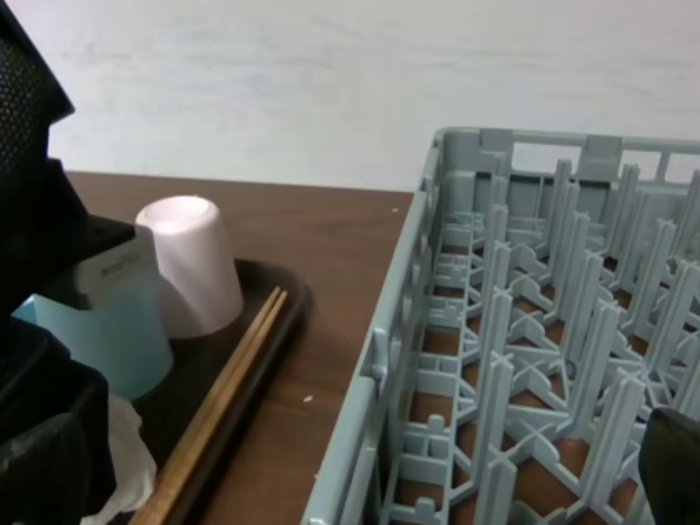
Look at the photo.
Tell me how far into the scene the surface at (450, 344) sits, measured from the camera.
36.7 centimeters.
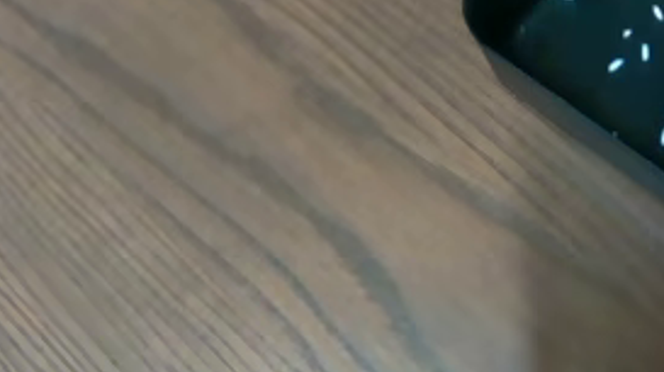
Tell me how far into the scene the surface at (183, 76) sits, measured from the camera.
35.2 centimeters.
